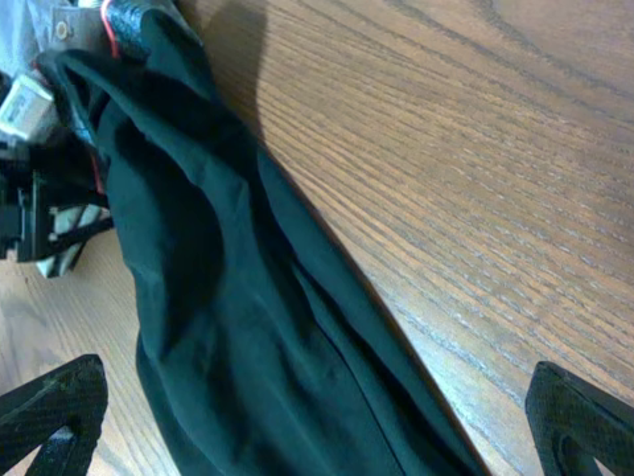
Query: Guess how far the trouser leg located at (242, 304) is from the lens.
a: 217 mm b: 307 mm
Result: b
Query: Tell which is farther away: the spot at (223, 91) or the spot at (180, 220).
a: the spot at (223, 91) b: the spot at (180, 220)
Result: a
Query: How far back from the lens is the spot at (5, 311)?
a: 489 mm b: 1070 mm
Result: a
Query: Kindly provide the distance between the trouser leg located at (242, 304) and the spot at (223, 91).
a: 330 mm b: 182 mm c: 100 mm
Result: b
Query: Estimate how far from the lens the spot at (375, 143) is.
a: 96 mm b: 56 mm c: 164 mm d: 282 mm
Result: d
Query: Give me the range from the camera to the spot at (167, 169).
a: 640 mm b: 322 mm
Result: b
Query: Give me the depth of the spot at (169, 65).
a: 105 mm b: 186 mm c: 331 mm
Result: c
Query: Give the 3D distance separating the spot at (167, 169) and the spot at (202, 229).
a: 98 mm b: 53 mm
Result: b
